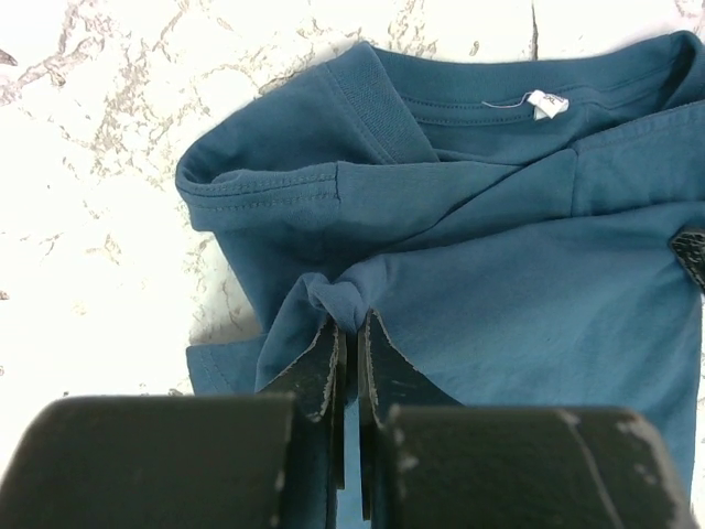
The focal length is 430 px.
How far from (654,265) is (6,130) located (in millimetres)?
285

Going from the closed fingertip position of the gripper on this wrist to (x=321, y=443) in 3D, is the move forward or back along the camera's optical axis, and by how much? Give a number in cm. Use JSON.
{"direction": "back", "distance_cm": 10.2}

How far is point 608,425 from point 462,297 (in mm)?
146

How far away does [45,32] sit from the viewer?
0.159 m

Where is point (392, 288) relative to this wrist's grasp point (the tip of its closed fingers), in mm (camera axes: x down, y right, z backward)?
(-10, 15, -23)

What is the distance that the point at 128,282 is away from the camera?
0.183m

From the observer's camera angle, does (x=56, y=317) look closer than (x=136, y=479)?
No

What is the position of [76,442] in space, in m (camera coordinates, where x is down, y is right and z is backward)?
(0.013, -0.021, -0.032)

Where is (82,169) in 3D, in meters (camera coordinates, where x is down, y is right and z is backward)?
(-0.039, -0.111, -0.171)

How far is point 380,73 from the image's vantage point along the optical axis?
0.574ft

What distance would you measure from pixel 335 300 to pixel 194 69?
11.5 cm

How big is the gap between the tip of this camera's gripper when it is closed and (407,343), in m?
0.029

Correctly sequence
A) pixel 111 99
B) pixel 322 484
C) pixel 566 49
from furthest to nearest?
pixel 566 49, pixel 111 99, pixel 322 484

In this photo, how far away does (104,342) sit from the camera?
185 mm

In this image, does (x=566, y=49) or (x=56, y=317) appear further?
(x=566, y=49)

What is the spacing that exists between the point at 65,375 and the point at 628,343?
264 mm

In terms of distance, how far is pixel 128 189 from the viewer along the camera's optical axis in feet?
0.578

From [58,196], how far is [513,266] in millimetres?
190

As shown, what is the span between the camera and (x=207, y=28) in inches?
6.75

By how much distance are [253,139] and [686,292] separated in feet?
0.725

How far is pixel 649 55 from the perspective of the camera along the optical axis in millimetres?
211

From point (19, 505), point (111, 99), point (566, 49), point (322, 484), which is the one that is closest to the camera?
point (19, 505)

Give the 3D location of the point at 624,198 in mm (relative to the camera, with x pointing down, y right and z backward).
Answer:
(-33, 130, -209)

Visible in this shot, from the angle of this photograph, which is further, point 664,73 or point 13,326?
point 664,73

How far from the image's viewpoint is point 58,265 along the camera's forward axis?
0.176m

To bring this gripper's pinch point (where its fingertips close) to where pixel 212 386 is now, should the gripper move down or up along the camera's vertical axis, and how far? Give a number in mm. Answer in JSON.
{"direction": "down", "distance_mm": 34}

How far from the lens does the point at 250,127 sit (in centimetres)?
17.4
